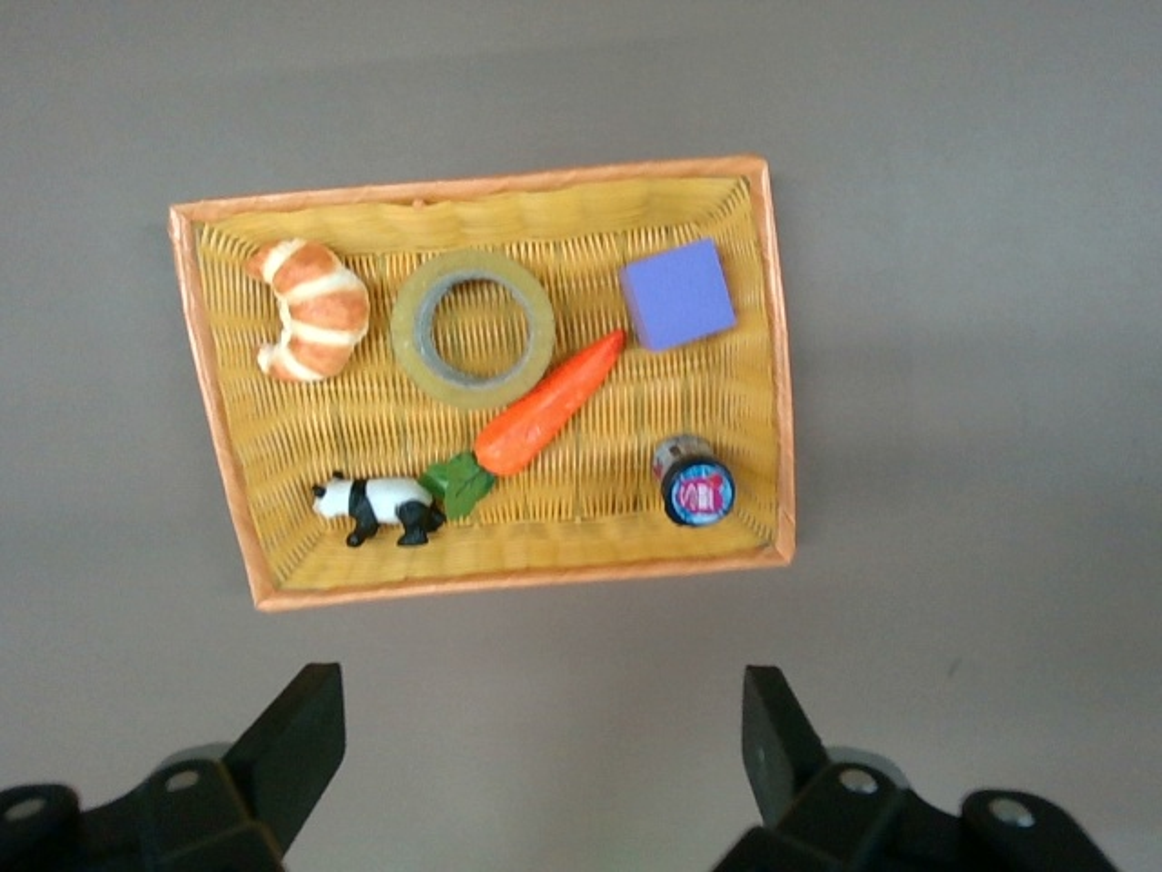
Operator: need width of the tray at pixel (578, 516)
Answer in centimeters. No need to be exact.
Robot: 28 centimeters
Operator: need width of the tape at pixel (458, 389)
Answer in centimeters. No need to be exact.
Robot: 11 centimeters
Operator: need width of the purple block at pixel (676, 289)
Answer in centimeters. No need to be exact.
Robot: 7 centimeters
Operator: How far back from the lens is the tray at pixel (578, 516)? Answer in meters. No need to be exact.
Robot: 0.56 meters
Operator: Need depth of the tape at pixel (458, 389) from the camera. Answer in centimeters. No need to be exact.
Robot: 49 centimeters
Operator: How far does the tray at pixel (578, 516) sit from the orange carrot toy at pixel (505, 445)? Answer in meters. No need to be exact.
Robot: 0.09 meters
